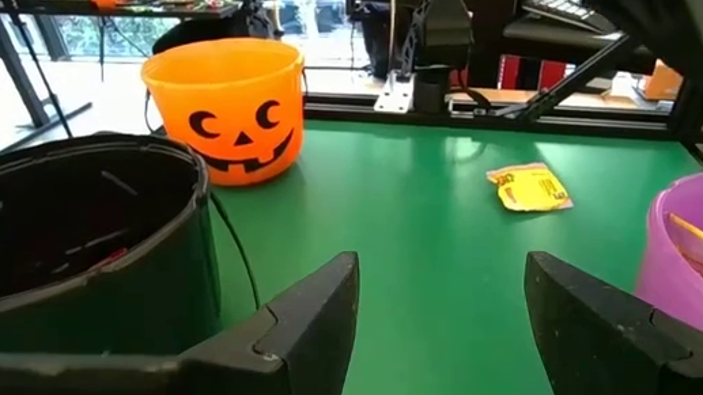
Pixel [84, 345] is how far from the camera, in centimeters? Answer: 23.7
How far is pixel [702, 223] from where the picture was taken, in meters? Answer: 0.291
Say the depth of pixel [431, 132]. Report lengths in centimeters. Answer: 62.6
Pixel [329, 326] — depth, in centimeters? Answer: 7.8
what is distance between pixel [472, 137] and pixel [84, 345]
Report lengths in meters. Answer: 0.509
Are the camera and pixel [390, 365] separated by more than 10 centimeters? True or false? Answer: true
